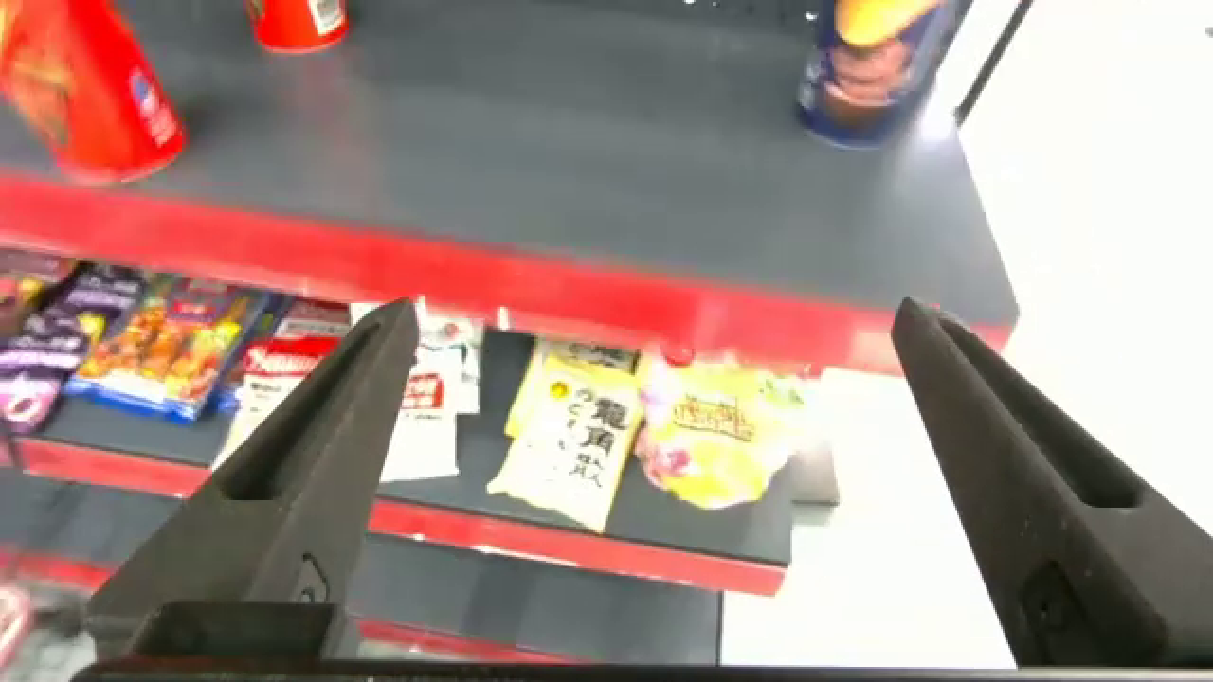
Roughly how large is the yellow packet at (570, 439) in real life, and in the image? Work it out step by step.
Actual size ~ 18.5 cm
Opposite edges: (545, 508), (597, 366)
Size in pixels = sqrt((597 - 545)**2 + (508 - 366)**2) = 151 px
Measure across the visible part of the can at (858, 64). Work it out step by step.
Actual size ~ 7.3 cm
Opposite edges: (811, 53), (925, 80)
Size in pixels = sqrt((925 - 811)**2 + (80 - 53)**2) = 117 px
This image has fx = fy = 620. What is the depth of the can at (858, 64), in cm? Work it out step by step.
Distance = focal length * actual size / size in pixels = 620 * 7.3 / 117 = 38.7 cm
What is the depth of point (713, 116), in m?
0.43
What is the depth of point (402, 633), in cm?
97.6
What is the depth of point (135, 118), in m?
0.33
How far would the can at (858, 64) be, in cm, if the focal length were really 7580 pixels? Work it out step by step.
Distance = focal length * actual size / size in pixels = 7580 * 7.3 / 117 = 472.9 cm
